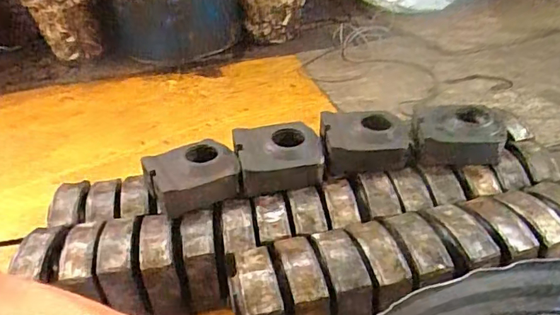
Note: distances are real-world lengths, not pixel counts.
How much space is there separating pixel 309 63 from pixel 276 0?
1.514ft

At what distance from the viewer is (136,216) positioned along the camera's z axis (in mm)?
1084

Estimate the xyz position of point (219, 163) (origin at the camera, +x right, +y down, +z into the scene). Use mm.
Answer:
(-130, 13, 1066)

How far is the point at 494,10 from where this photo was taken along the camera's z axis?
2.529 meters

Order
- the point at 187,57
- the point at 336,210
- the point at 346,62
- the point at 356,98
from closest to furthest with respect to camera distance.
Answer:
the point at 336,210
the point at 356,98
the point at 346,62
the point at 187,57

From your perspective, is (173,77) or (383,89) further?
(173,77)

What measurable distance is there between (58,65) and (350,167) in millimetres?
2040

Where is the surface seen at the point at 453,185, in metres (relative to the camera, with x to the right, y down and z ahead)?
(0.373, 0.060, 1.060)

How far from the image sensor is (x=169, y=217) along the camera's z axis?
1.069 meters

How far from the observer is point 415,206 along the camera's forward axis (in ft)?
3.372

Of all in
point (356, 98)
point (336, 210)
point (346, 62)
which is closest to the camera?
point (336, 210)

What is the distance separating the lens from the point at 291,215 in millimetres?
1027

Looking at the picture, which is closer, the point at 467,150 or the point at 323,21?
the point at 467,150

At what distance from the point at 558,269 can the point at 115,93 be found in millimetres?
1980

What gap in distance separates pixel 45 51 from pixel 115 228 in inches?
75.72

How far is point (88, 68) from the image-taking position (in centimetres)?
250.9

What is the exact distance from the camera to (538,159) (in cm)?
112.2

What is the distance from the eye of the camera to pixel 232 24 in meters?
2.381

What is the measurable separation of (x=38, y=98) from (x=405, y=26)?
69.99 inches

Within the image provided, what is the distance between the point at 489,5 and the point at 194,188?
7.125 ft

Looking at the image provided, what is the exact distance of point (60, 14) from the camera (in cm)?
225.3

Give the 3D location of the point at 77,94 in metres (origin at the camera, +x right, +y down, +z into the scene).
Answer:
(-0.904, -0.280, 2.198)

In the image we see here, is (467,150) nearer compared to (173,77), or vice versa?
(467,150)
